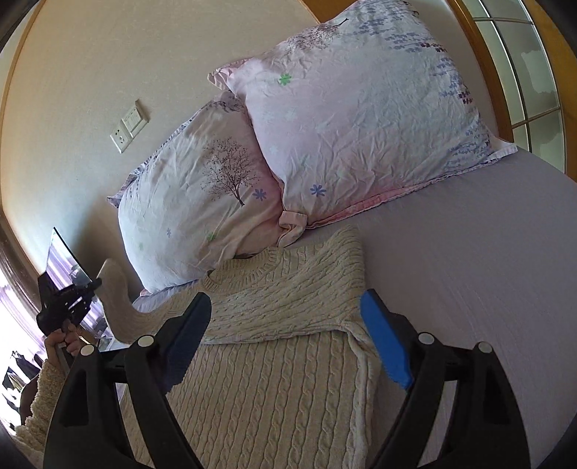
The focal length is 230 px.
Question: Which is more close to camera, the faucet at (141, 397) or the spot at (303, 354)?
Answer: I don't see any faucet in this image.

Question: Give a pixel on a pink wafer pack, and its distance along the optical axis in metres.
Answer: This photo doesn't show any pink wafer pack.

